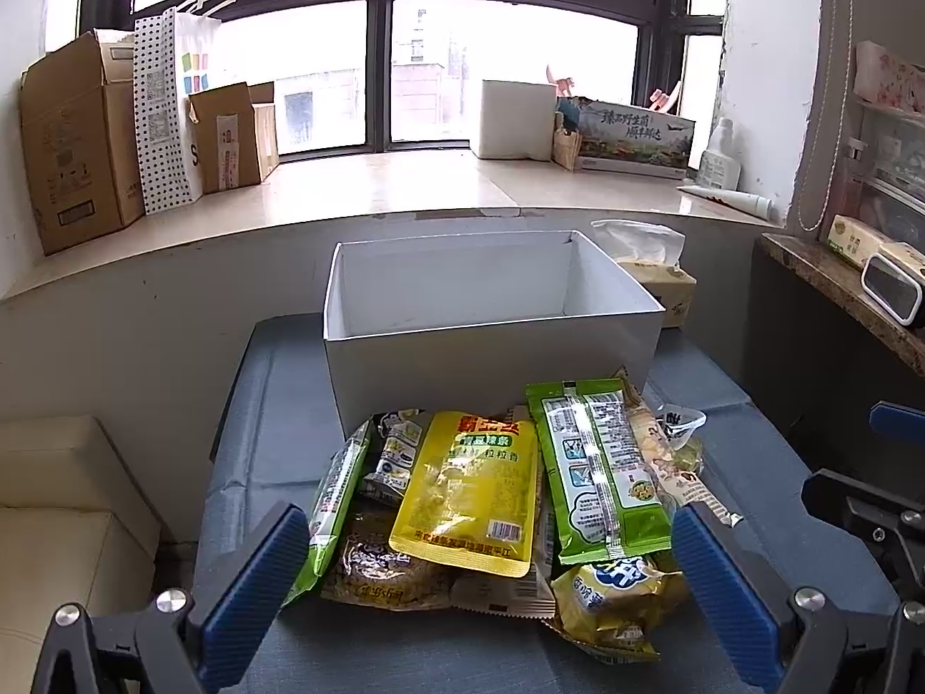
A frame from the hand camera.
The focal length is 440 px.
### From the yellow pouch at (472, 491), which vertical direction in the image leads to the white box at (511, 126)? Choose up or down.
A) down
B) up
B

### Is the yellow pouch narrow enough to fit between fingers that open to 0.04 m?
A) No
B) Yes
A

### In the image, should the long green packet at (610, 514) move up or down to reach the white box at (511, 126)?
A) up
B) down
A

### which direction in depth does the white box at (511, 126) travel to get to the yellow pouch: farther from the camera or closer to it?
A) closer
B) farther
A

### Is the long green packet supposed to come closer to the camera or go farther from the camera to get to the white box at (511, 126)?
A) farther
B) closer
A

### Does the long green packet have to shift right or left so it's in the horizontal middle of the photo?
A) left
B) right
A

